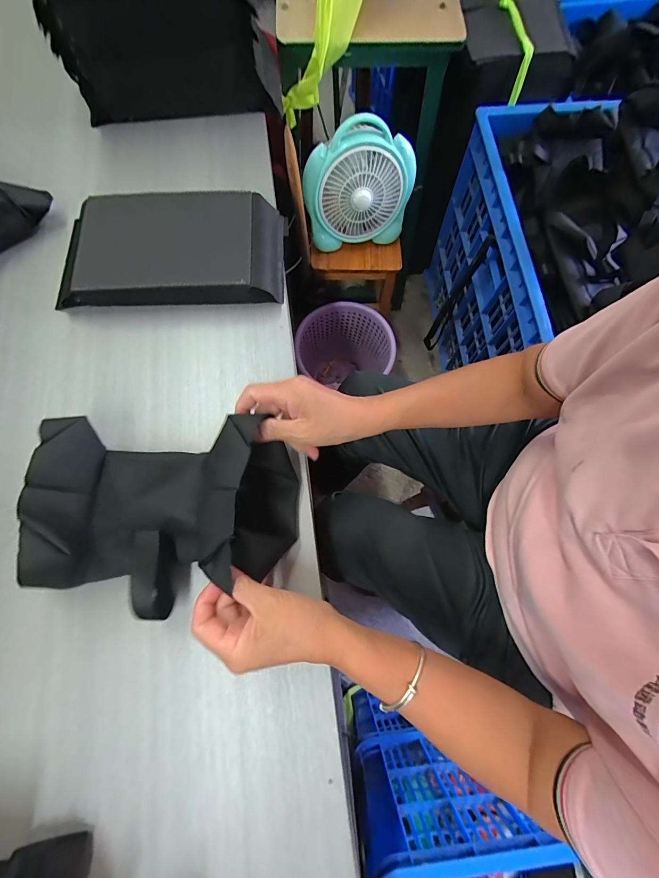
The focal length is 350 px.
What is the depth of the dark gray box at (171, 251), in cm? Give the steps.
Endpoints: (67, 254), (283, 246)
True span ≈ 29.3 cm
Apparent span = √((283 - 67)² + (254 - 246)²) = 216 px
Depth = focal length × true span / apparent span = 350 × 29.3 / 216 = 47.5 cm
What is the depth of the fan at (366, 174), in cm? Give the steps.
Endpoints: (359, 113), (359, 244)
True span ≈ 29.3 cm
Apparent span = 244 - 113 = 131 px
Depth = focal length × true span / apparent span = 350 × 29.3 / 131 = 78.3 cm
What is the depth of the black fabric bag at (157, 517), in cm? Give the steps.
Endpoints: (17, 517), (298, 517)
True span ≈ 27.2 cm
Apparent span = 298 - 17 = 281 px
Depth = focal length × true span / apparent span = 350 × 27.2 / 281 = 33.9 cm
